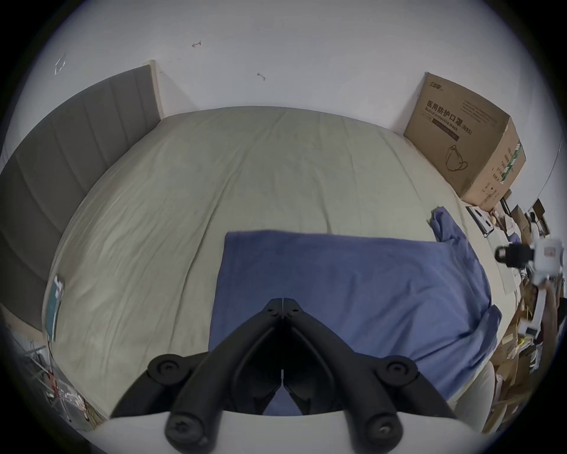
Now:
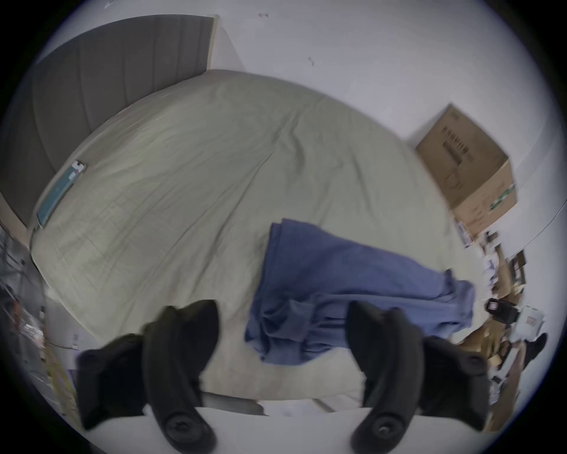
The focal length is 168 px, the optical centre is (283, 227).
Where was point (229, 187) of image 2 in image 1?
[161, 309]
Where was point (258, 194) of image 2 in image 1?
[189, 312]
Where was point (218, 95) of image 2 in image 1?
[159, 158]
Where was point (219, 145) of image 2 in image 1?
[150, 247]
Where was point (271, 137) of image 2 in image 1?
[204, 212]
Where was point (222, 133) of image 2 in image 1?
[153, 226]
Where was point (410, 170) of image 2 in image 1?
[404, 171]
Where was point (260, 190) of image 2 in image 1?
[191, 307]
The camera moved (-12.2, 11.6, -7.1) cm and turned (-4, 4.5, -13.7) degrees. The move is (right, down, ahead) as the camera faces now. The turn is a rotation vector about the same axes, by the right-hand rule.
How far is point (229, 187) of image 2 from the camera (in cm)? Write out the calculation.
Match in image 1: (161, 309)
Lens distortion: too large to triangulate
Depth by eye ≈ 23.6 cm
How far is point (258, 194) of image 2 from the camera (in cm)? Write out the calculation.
Match in image 1: (189, 312)
Lens distortion: too large to triangulate
Depth by eye ≈ 24.7 cm
